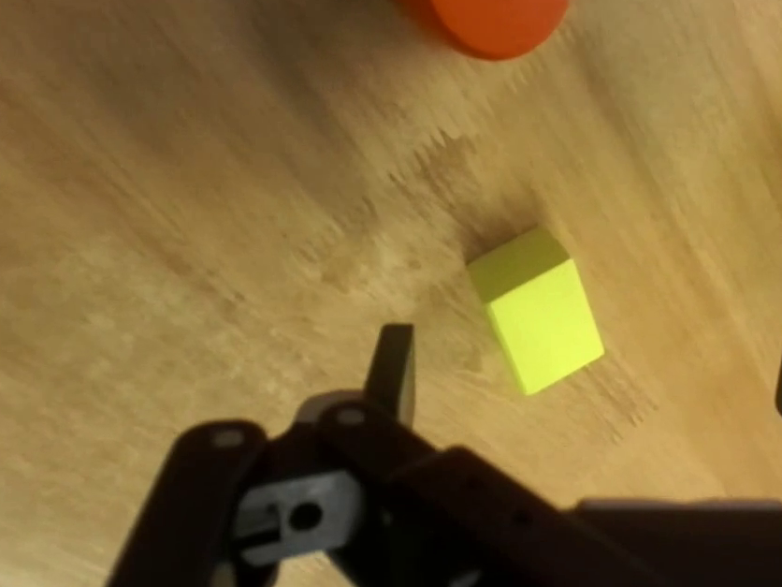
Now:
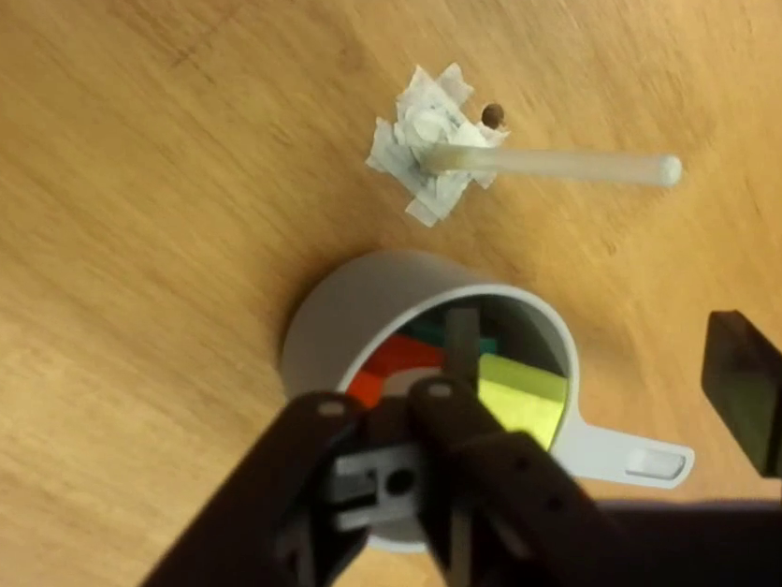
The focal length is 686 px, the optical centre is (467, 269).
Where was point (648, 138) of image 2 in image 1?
out of view
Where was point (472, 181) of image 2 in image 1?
out of view
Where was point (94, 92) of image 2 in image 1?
out of view
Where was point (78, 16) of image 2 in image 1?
out of view
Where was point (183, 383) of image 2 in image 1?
out of view
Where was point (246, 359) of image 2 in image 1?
out of view
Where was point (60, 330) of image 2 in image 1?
[740, 96]
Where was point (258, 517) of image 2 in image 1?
on the gripper
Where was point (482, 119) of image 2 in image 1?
out of view
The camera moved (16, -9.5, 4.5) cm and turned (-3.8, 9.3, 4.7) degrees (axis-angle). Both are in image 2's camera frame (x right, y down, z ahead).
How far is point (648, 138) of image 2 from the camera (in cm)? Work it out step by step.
Match in image 1: out of view, so can't triangulate
Depth ~ 28.2 cm
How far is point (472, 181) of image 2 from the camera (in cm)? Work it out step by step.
Match in image 1: out of view, so can't triangulate
Depth ~ 24.3 cm
